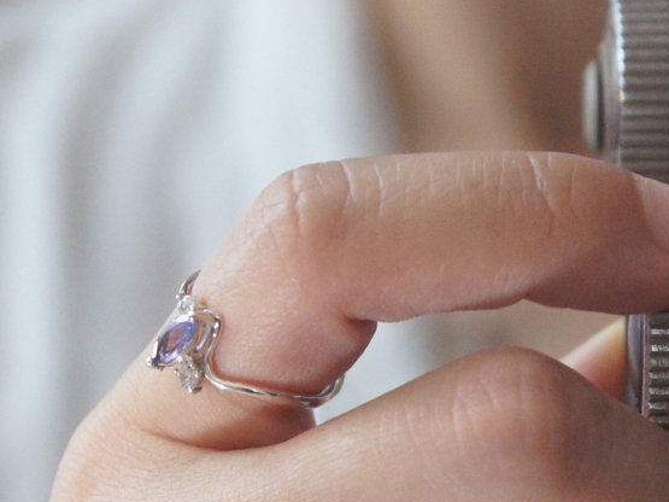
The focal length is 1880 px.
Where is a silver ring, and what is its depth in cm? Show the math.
Pixel: (198, 352)
Edge pixels: (162, 328), (314, 408)
Size in pixels = sqrt((314 - 162)**2 + (408 - 328)**2) = 172 px
True size ~ 1.8 cm
Depth = focal length * true size / size in pixels = 1880 * 1.8 / 172 = 19.7 cm
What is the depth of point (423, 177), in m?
0.189
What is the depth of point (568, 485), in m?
0.191
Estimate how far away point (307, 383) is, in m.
0.198
